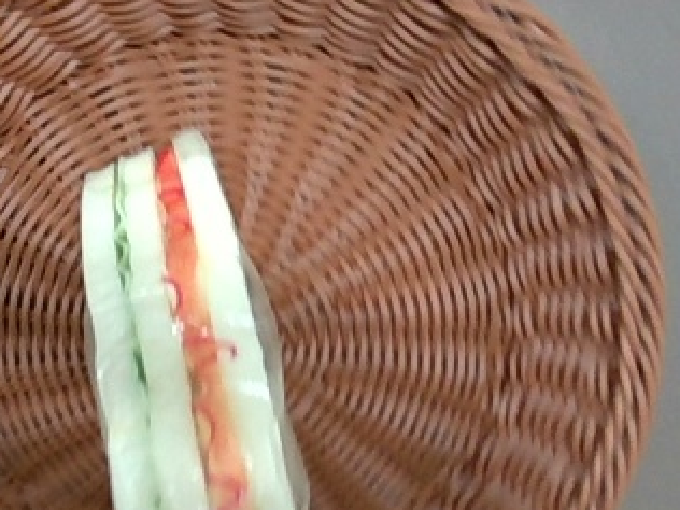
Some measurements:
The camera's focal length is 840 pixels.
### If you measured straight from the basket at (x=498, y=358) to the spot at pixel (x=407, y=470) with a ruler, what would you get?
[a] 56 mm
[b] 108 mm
a

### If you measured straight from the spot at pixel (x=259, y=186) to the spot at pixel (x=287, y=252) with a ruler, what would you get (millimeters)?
27 mm

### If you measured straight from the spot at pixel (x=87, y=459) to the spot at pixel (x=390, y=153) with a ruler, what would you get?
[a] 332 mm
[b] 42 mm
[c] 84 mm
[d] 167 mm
d

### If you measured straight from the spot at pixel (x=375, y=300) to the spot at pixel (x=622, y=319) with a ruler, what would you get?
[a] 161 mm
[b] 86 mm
b

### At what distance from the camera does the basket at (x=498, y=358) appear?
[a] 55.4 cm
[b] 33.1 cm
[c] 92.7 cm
b

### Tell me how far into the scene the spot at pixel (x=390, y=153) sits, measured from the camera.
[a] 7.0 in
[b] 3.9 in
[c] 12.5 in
c

